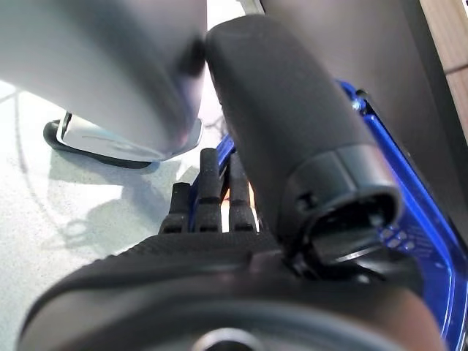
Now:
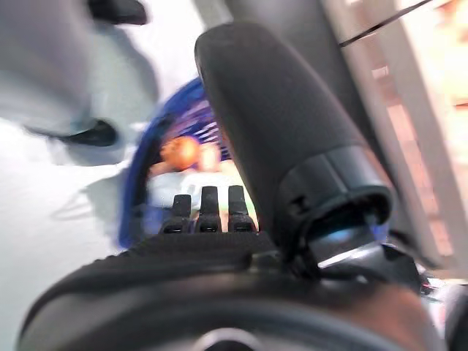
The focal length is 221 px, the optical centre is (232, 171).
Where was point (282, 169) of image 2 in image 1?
on the gripper
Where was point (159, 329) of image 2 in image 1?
on the gripper
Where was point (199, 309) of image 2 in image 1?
on the gripper
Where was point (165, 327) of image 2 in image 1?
on the gripper
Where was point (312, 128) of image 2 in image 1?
on the gripper
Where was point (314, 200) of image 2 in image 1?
on the gripper
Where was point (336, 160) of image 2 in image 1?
on the gripper
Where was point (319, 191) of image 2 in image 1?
on the gripper
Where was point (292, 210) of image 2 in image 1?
on the gripper
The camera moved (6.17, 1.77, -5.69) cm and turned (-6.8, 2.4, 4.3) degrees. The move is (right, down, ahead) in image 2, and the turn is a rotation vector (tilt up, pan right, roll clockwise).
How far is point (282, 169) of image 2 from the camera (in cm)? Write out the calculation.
In image 1: it moves with the camera, so can't triangulate
Depth ≈ 5.9 cm
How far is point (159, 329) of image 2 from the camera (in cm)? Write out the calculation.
In image 1: it moves with the camera, so can't triangulate
Depth ≈ 4.6 cm
